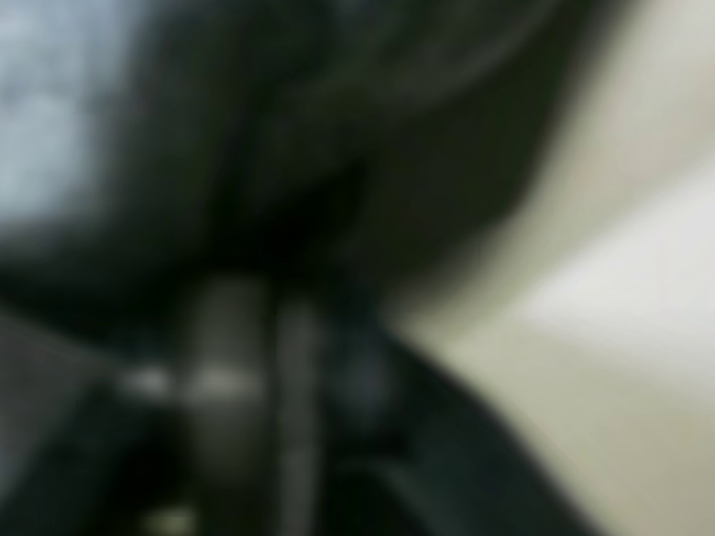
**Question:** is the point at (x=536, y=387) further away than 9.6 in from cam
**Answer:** No.

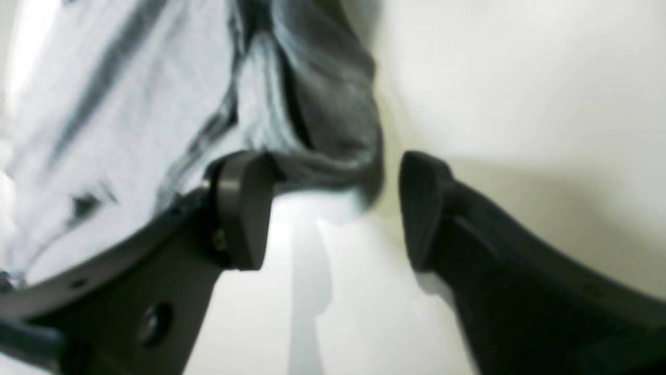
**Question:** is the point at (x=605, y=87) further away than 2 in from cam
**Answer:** Yes.

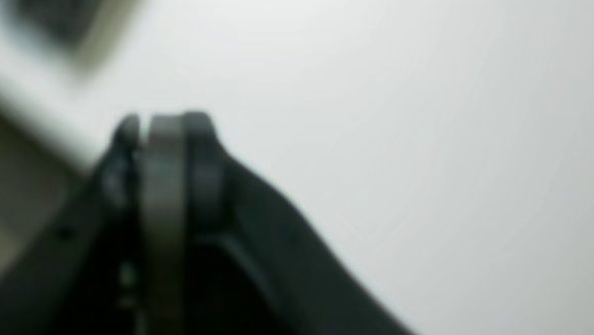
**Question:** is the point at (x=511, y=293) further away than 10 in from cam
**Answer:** No.

